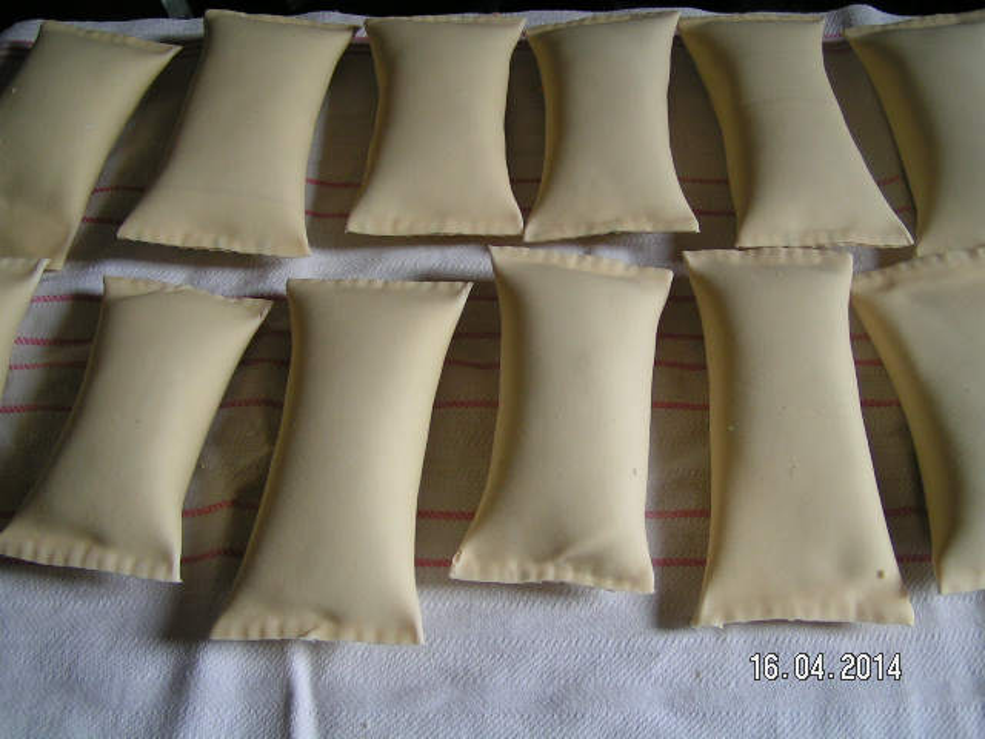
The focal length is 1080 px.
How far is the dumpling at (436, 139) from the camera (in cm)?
56.4
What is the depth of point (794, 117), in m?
0.55
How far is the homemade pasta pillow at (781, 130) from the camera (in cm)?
56.2
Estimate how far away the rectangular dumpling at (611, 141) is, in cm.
56.4
